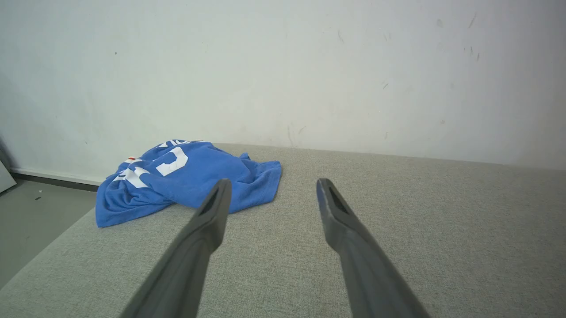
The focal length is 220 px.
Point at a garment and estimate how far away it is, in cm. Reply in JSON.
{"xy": [164, 178], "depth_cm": 34.2}
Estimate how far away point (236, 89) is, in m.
0.619
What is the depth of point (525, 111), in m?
0.485
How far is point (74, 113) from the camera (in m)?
0.793
